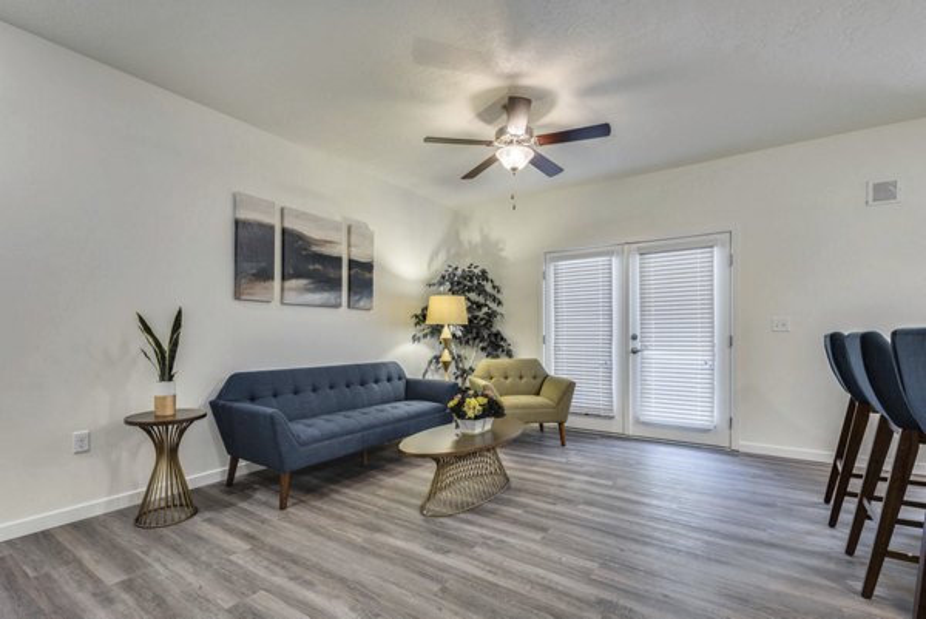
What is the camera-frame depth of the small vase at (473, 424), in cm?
314.1
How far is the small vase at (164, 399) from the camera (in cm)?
274.0
